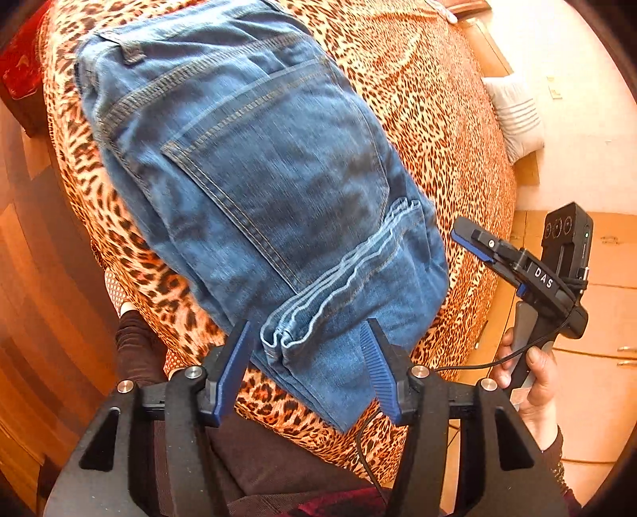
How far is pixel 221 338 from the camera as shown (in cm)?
17.3

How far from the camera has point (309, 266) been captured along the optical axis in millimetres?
192

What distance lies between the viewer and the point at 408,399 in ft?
0.217

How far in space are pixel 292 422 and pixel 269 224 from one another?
20.1cm

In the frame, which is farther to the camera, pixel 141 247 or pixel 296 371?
pixel 296 371

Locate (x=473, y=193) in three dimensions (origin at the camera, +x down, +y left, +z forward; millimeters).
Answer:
(-168, -397, 476)

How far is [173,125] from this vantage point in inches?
4.57

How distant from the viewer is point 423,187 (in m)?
0.320

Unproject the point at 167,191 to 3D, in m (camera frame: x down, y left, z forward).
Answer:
(-0.041, 0.081, 0.123)

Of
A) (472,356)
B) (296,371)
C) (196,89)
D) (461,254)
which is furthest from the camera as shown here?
(472,356)

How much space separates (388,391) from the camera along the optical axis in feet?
0.243

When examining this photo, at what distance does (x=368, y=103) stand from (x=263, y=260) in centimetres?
22.9

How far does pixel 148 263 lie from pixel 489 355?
1.114m

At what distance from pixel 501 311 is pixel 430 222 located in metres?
1.003

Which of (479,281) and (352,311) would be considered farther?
(479,281)

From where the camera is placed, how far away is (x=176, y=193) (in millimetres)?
126

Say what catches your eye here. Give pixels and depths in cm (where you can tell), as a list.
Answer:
- leopard-print bed cover (418, 119): 31.1 cm
- leg hems (330, 286): 19.3 cm
- white cushion (515, 115)

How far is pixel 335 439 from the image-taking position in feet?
0.846
